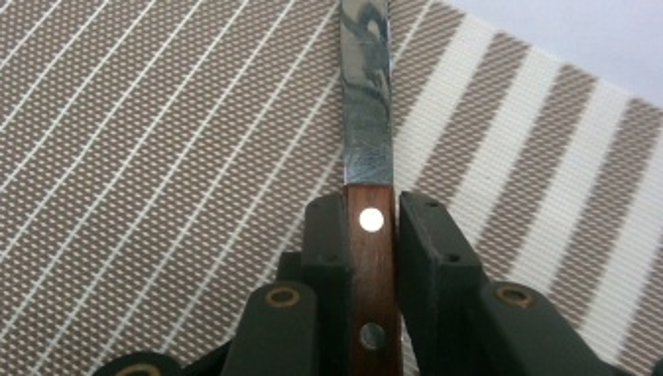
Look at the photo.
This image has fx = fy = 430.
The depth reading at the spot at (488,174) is 5 inches.
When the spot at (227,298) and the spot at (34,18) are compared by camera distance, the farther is the spot at (34,18).
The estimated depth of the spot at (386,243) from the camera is 3 inches.
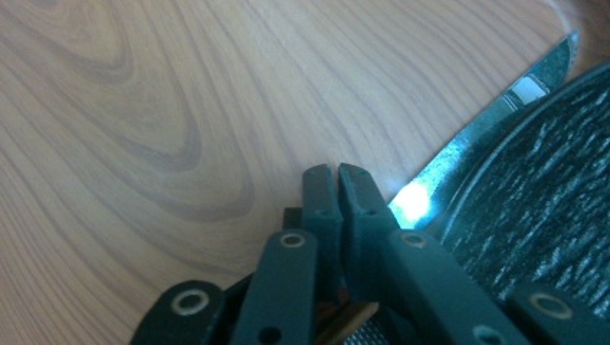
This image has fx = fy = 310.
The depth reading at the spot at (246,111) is 5 inches.
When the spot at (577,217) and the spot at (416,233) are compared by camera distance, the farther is the spot at (577,217).
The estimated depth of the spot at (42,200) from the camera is 5 inches.
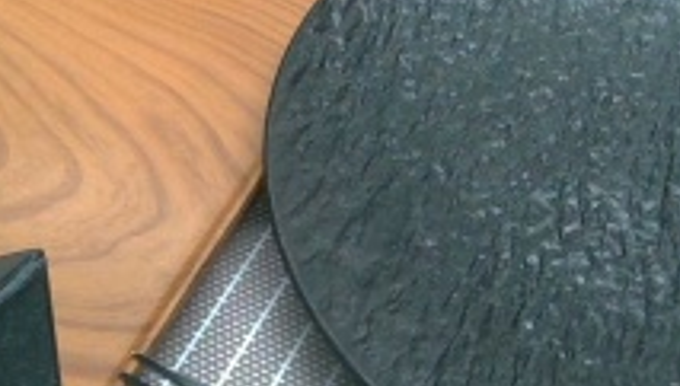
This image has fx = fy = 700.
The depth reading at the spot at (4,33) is 10 inches.
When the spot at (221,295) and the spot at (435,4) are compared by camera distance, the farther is the spot at (435,4).
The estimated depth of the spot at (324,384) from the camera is 7 inches.
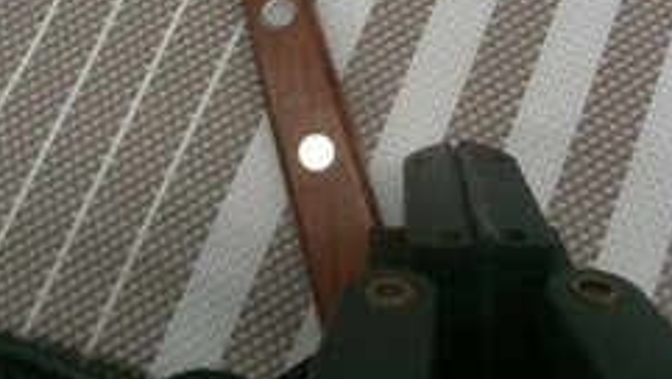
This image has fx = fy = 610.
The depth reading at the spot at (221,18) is 5 inches.
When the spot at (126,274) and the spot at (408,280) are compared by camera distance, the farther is the spot at (126,274).
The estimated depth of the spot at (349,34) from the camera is 5 inches.
